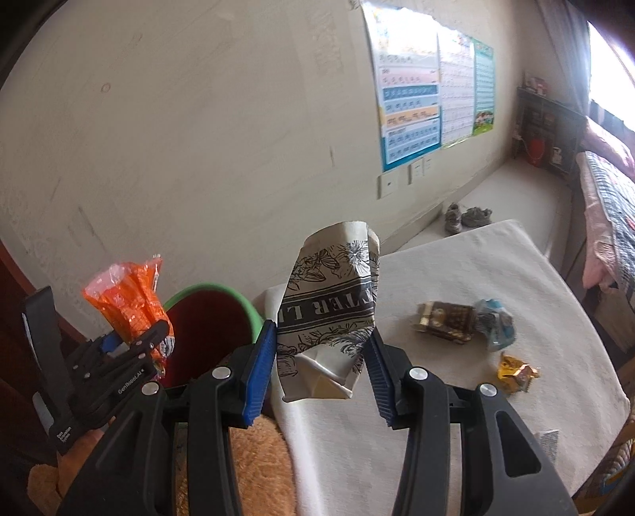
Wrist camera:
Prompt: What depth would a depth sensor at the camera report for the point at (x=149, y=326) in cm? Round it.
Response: About 20 cm.

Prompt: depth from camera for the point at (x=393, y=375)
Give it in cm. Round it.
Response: About 8 cm.

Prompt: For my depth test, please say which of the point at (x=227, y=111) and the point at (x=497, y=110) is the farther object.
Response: The point at (x=497, y=110).

